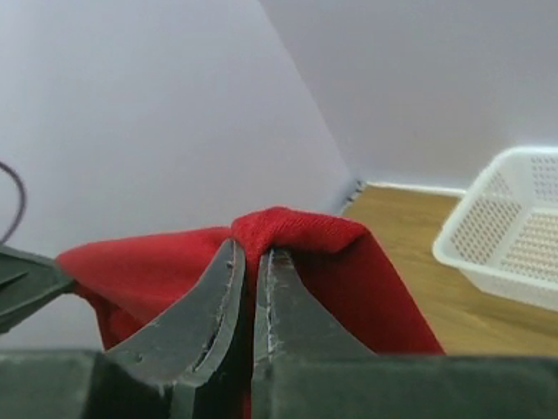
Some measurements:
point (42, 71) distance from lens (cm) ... 82.7
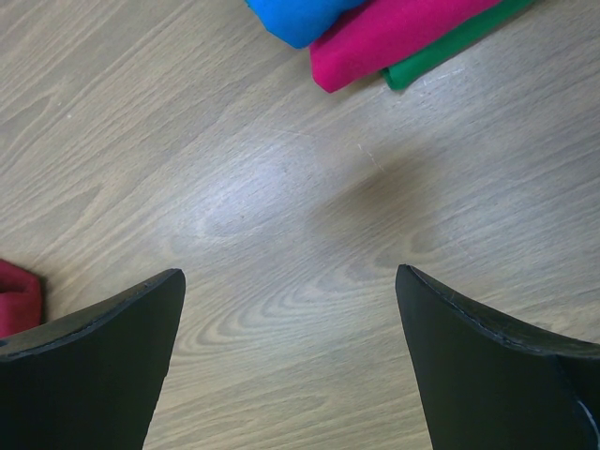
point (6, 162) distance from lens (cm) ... 28.6
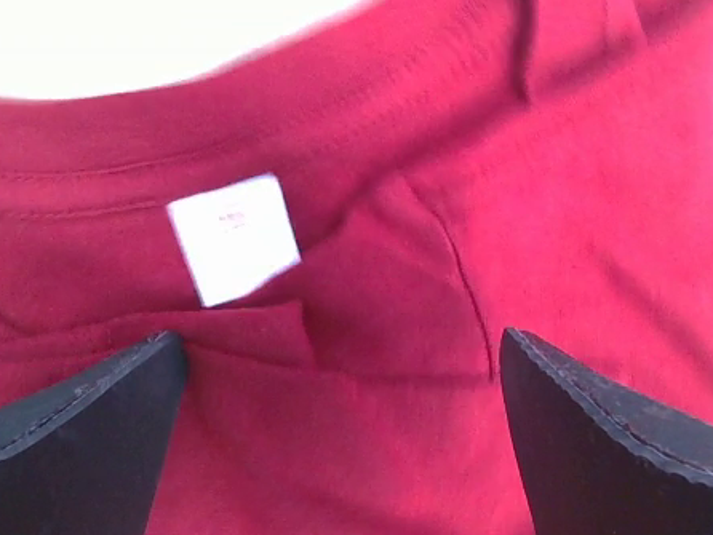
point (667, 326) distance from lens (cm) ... 17.9
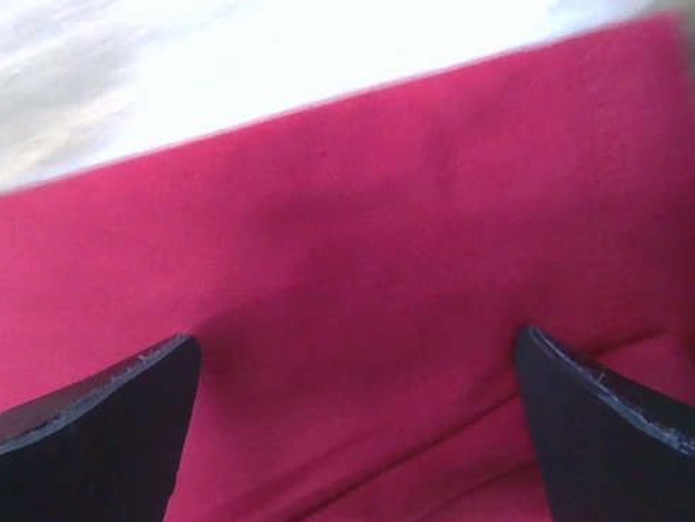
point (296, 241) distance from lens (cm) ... 15.4
